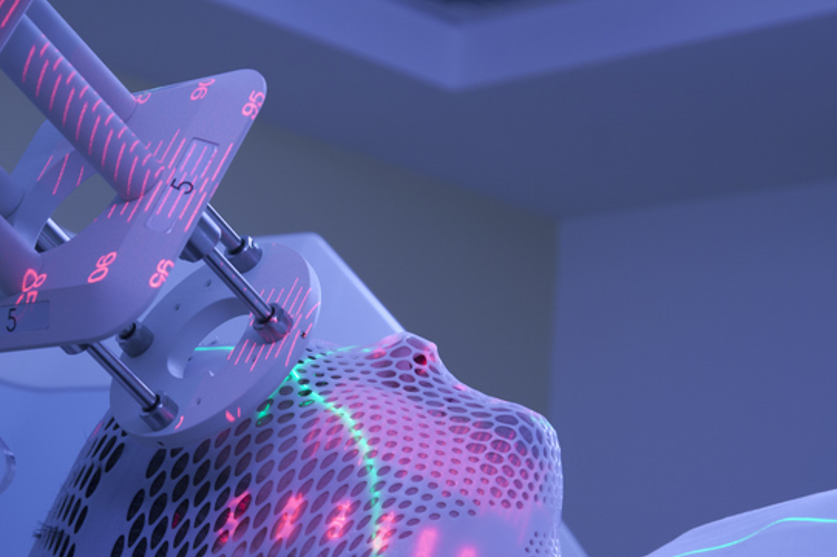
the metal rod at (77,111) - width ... 0.030 m
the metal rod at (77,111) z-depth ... 1.041 m
